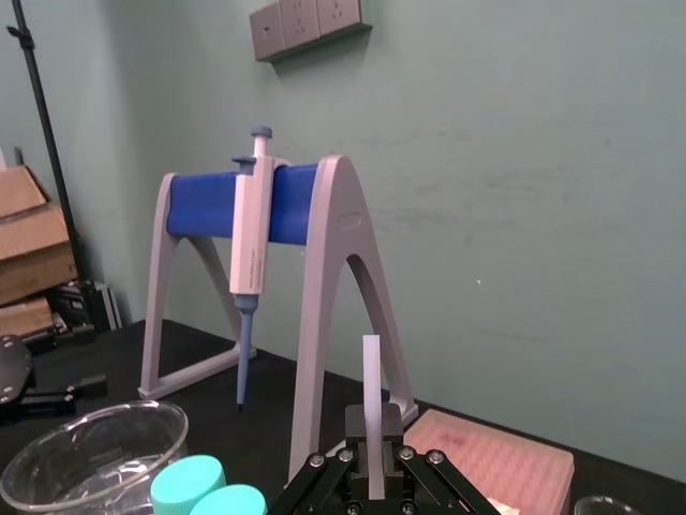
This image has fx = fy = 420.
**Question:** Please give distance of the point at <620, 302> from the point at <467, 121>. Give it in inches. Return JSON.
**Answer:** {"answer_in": 13}

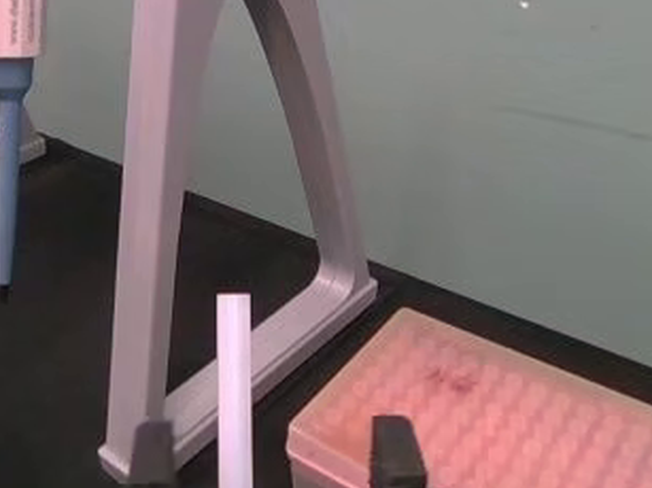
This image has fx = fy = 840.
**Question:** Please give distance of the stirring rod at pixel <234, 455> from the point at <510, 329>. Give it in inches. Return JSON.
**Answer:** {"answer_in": 11}

